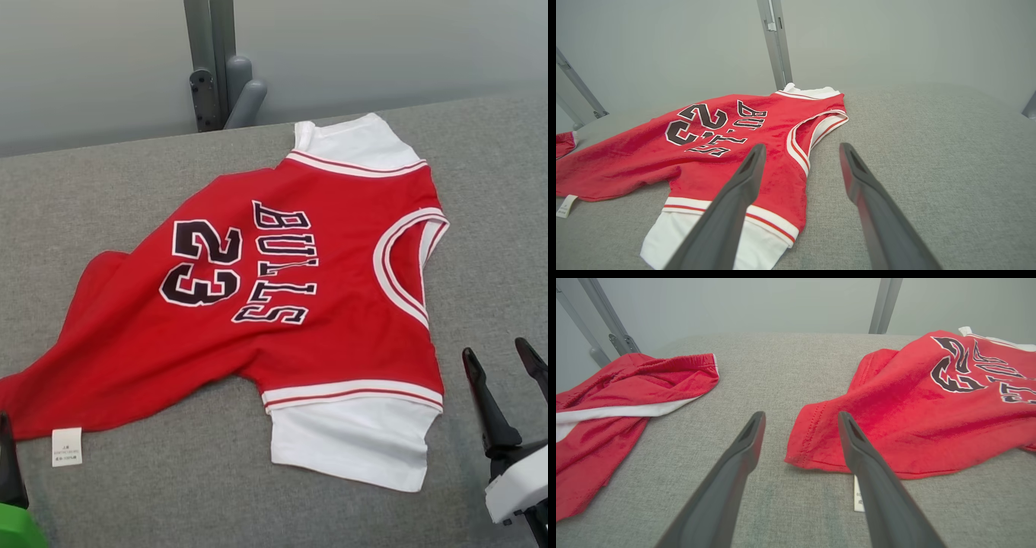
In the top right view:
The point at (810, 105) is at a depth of 33.2cm.
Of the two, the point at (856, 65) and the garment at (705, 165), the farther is the point at (856, 65).
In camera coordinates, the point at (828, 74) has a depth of 67.0cm.
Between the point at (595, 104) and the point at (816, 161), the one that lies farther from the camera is the point at (595, 104).
